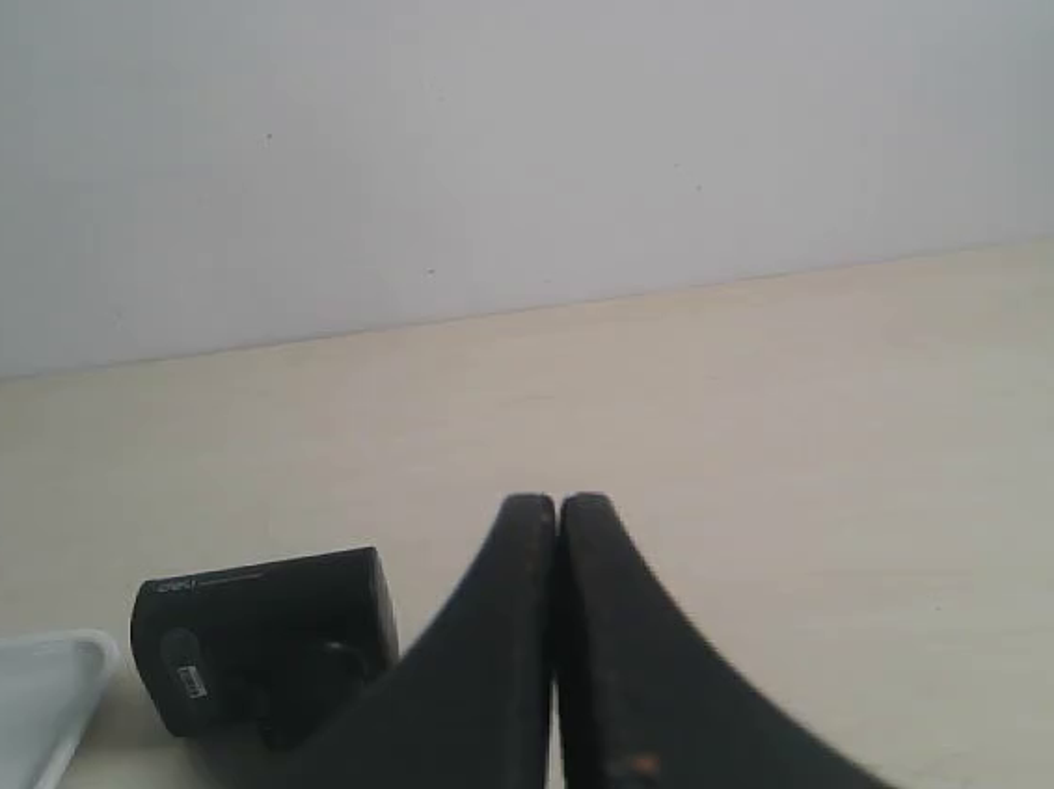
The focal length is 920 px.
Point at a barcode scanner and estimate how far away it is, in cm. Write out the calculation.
Position in the image: (267, 631)
Endpoints: (141, 677), (395, 638)
Size in the image = sqrt((395 - 141)**2 + (677 - 638)**2) = 257 px
Physical size ~ 9.6 cm
Distance from the camera = focal length * physical size / size in the image = 920 * 9.6 / 257 = 34.4 cm
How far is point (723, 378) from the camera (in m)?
0.568
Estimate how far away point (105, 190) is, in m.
0.624
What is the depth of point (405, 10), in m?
0.574
